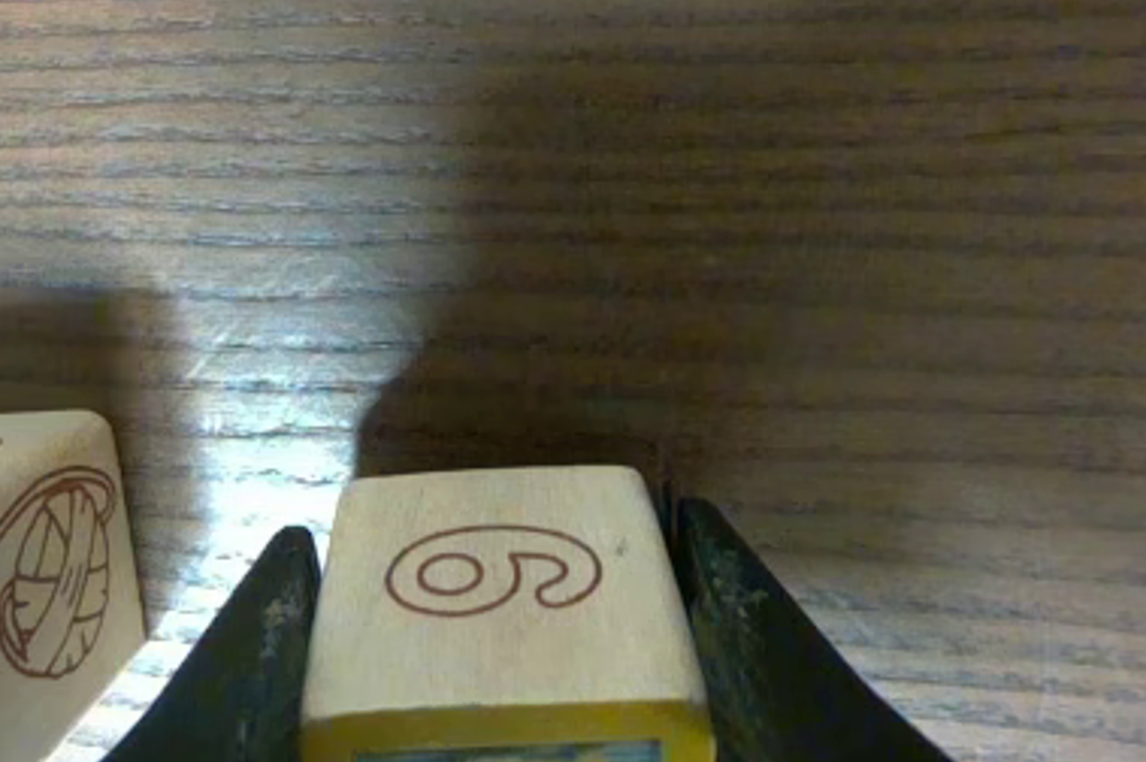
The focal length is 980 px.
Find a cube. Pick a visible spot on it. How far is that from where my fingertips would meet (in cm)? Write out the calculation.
Where the fingertips would meet: pixel (466, 607), depth ~ 9.5 cm
Cube: pixel (500, 678), depth ~ 7.1 cm
Forward = object depth - fingertip depth = 7.1 - 9.5 = -2.4 cm
Right of the fingertips ~ 0.2 cm
Down from the fingertips ~ -0.3 cm
Total distance = sqrt(forward**2 + right**2 + down**2) = sqrt((-2.4)**2 + 0.2**2 + (-0.3)**2) = 2.4 cm
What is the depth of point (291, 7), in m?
0.10
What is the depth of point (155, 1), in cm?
10.4
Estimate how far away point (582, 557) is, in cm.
8.3
